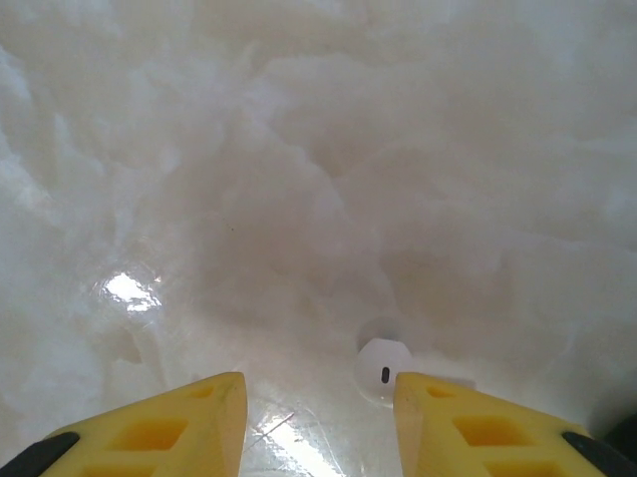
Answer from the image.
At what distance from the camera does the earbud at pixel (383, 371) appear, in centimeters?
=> 10.4 cm.
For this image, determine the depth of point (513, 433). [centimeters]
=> 6.7 cm.
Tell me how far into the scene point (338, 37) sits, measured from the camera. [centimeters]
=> 9.7 cm.
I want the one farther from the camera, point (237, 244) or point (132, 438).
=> Point (237, 244).
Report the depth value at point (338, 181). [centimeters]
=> 10.2 cm.
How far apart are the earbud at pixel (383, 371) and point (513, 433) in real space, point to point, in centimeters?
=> 4.0 cm.
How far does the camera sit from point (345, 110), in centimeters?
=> 9.9 cm.
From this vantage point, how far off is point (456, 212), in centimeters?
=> 9.9 cm.
